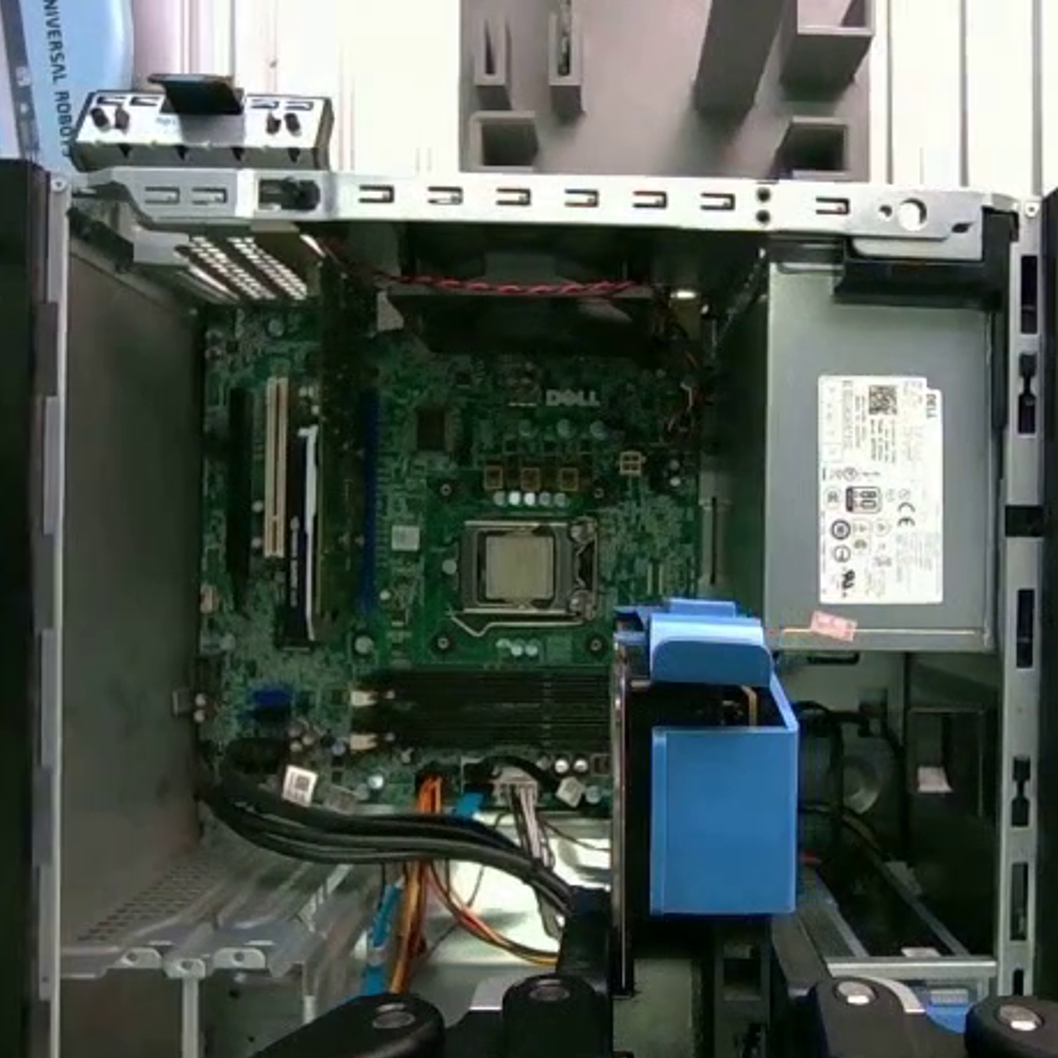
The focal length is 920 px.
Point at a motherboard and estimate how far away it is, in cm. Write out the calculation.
Pixel: (434, 529)
Edge pixels: (204, 538), (697, 553)
Size in the image = sqrt((697 - 204)^2 + (553 - 538)^2) = 493 px
Physical size ≈ 24.0 cm
Distance = focal length * physical size / size in the image = 920 * 24.0 / 493 = 44.8 cm
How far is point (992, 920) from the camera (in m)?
0.311
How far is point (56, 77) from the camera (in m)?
0.418
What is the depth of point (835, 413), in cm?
31.1
